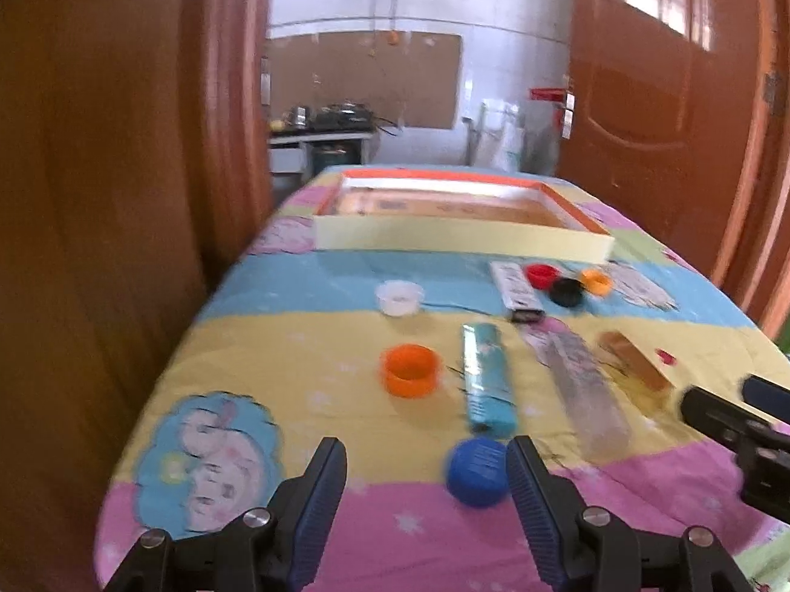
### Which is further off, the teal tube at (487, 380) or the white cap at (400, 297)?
the white cap

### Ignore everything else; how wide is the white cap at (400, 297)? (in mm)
approx. 32 mm

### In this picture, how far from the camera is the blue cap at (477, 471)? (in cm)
approx. 13.7 cm

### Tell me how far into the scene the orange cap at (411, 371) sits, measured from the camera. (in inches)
approx. 7.7 in

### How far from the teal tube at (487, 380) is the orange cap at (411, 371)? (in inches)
approx. 1.6 in

